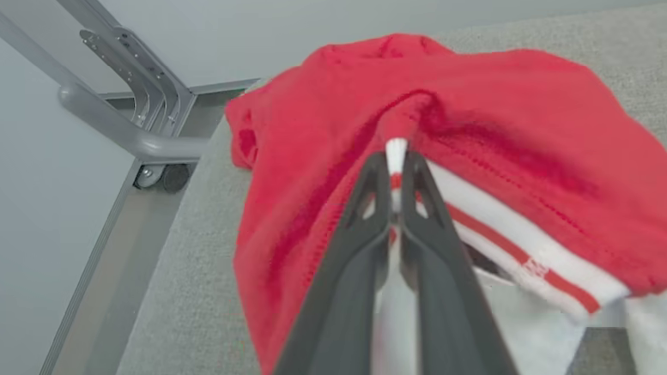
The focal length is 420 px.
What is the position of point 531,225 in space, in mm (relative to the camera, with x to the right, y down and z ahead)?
(70, 14, 143)

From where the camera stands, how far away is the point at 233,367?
21.2 cm

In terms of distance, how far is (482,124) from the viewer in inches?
6.09

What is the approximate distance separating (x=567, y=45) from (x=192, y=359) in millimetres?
266

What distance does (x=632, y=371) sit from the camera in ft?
0.481

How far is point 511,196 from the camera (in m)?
0.147

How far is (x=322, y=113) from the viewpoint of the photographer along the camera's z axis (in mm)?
206

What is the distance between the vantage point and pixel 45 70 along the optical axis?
23.23 inches

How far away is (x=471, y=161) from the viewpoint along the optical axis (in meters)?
0.154

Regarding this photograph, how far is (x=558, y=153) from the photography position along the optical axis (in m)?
0.147

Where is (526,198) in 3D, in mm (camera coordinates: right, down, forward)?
(69, 4, 146)

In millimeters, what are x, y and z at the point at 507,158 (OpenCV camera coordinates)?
(67, -11, 155)

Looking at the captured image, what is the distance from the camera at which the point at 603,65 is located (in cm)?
20.8
